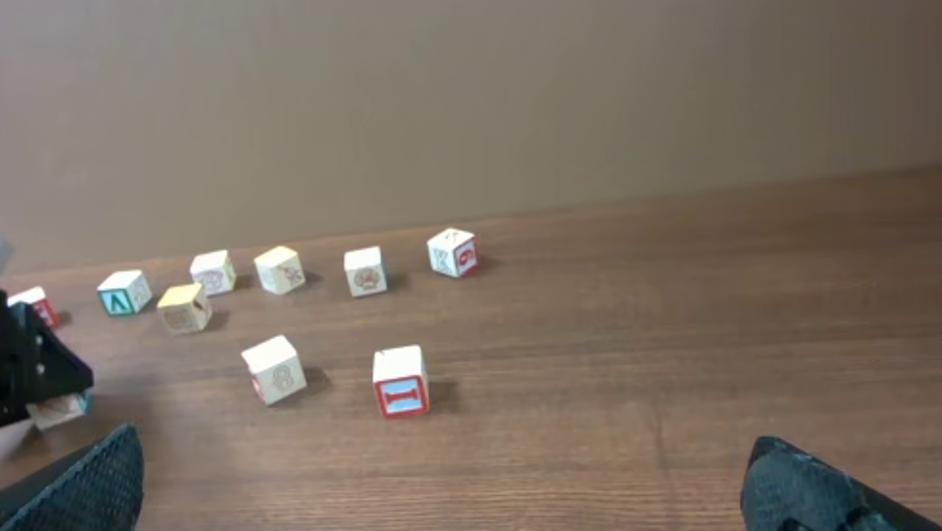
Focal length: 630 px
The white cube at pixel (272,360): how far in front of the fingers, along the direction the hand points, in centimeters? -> 26.7 cm
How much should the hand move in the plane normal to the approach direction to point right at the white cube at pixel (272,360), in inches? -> Left 4.5 in, then down 6.8 in
